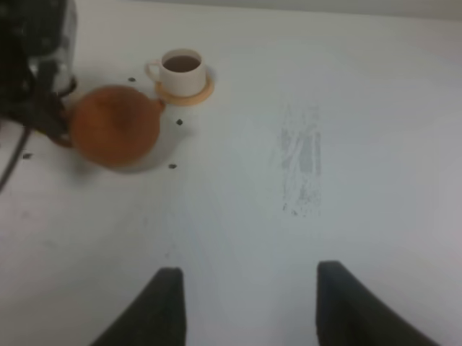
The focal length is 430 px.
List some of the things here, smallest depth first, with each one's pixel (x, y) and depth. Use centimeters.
white coffee cup: [182, 73], 50.3 cm
round wooden coaster: [168, 98], 53.5 cm

